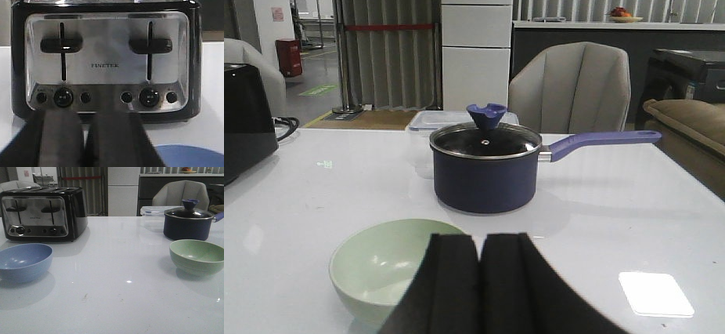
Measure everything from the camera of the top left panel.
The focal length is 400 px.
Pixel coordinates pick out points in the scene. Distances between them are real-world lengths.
(1) Please estimate how far the spot at (115, 53) lies from the spot at (160, 120).
Solution: About 0.111 meters.
(2) From where this photo was taken, how far away is the spot at (115, 53)?
Solution: 0.524 meters from the camera.
(3) Check whether the distance from the camera to the spot at (18, 15) exceeds 0.9 meters.
Solution: nope
(4) So how far is the spot at (114, 156) from the spot at (102, 18)?
Solution: About 0.422 meters.
(5) Of the spot at (74, 154) and the spot at (129, 107), is the latter farther from the camera?
Solution: yep
(6) What distance is the spot at (114, 156) from the camera at?
Solution: Approximately 0.094 meters.
(7) Are the camera and the spot at (102, 18) separated by more than 0.89 meters?
Solution: nope
(8) What's the distance to the spot at (160, 120) from the camera position?
Solution: Somewhere near 0.551 meters.
